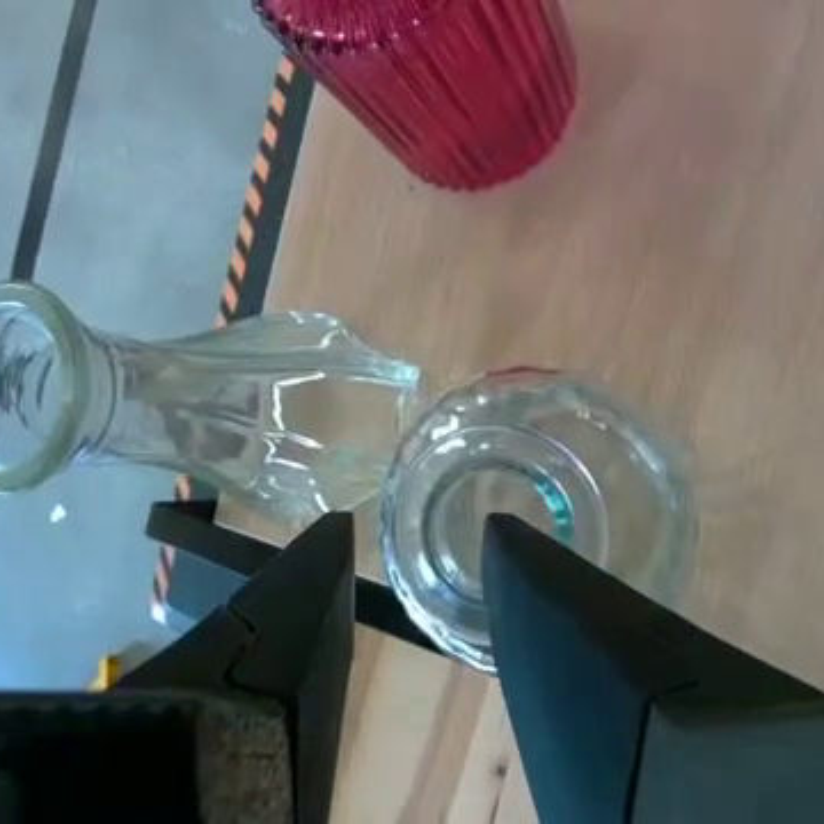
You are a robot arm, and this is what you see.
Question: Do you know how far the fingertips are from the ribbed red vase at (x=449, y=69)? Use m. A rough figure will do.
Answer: ~0.11 metres

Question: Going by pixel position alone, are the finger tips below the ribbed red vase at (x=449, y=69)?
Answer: yes

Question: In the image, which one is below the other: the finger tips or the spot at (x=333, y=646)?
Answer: the spot at (x=333, y=646)

